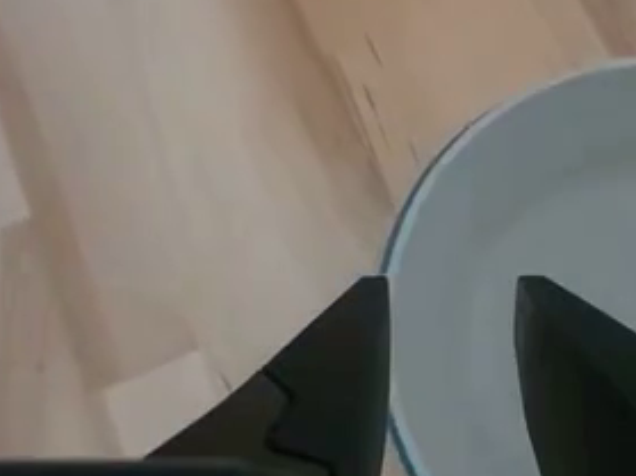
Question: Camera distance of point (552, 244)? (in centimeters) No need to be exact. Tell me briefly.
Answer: Point (552, 244) appears at a camera distance of 28 centimeters.

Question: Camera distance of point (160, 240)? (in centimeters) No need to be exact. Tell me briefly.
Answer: Point (160, 240) appears at a camera distance of 31 centimeters.

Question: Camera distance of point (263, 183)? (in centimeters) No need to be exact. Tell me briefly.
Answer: Point (263, 183) appears at a camera distance of 31 centimeters.

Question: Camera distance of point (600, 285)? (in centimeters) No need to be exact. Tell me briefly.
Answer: Point (600, 285) appears at a camera distance of 28 centimeters.

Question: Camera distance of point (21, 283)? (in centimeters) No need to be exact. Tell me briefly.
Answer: Point (21, 283) appears at a camera distance of 32 centimeters.

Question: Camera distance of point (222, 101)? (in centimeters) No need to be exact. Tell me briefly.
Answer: Point (222, 101) appears at a camera distance of 32 centimeters.

